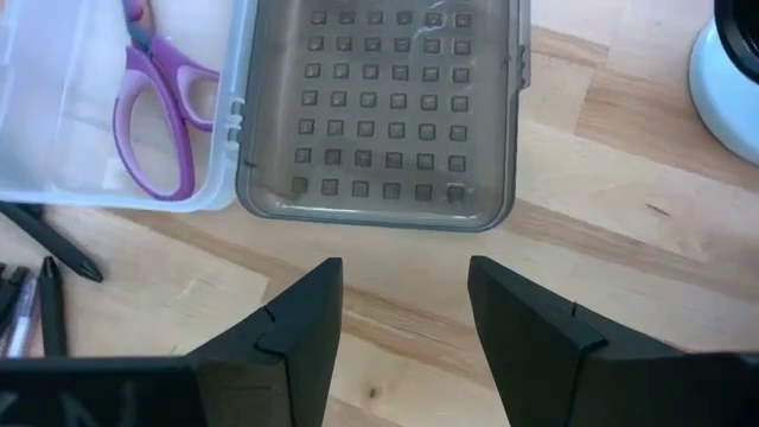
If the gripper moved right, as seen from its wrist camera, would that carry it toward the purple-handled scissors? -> No
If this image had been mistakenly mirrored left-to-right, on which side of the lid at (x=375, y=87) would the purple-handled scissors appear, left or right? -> Right
